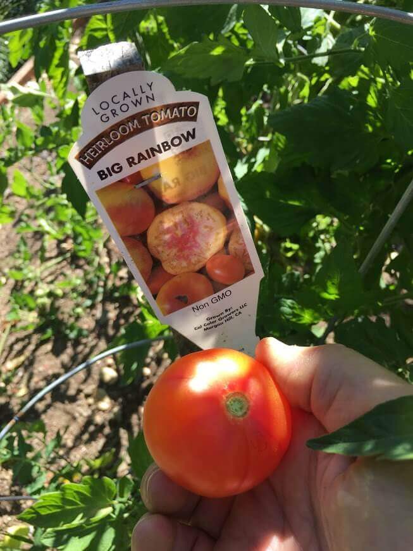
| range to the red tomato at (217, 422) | 34.8 cm |
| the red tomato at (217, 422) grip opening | 6.3 cm |
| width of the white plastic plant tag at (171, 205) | 5.7 cm |
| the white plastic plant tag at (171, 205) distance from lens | 34.2 cm |
